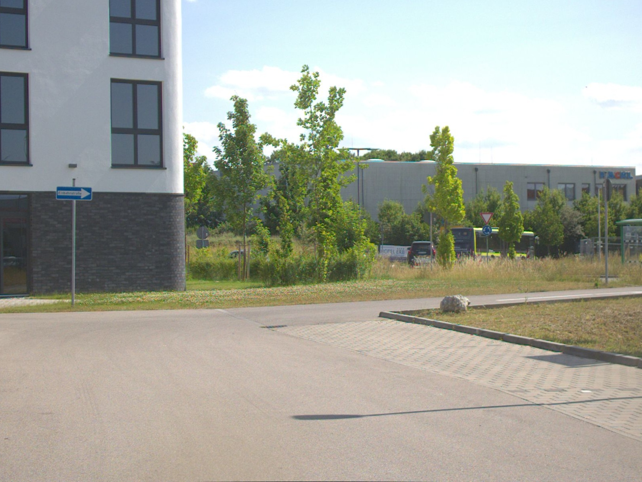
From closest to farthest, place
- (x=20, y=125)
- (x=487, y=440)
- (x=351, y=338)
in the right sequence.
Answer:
(x=487, y=440) → (x=351, y=338) → (x=20, y=125)

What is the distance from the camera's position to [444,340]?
2177 cm

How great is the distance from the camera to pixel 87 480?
8692 mm

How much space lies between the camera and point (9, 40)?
37588 mm

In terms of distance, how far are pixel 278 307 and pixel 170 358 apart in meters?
12.7

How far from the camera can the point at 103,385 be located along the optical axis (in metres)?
14.6

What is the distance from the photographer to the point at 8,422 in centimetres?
1142

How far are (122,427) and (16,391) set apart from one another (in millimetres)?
3070

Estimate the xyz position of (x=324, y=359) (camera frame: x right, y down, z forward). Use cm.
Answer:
(5, 157, 1830)

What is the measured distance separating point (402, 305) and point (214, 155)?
27070 millimetres

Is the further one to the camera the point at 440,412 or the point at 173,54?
the point at 173,54

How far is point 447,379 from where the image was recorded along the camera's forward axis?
51.7 ft

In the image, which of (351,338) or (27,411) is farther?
(351,338)

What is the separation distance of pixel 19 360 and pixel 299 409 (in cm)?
613

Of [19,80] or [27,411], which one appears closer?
[27,411]

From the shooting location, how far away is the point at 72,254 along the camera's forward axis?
1509 inches

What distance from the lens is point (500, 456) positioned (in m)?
9.89

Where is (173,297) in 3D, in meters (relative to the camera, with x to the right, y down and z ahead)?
(-3.60, 1.37, 33.55)

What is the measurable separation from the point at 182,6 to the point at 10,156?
22.8 feet

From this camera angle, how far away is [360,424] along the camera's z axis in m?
11.6

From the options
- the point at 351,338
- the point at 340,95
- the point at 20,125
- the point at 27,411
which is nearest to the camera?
the point at 27,411

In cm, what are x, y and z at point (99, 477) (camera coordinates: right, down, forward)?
(-142, 150, 878)

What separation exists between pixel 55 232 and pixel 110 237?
5.34 ft
